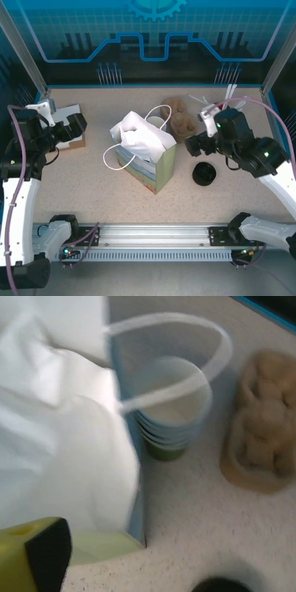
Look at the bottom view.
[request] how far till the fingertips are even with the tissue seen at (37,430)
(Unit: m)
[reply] ~0.135 metres
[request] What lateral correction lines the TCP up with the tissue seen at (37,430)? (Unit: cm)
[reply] left 12.6 centimetres
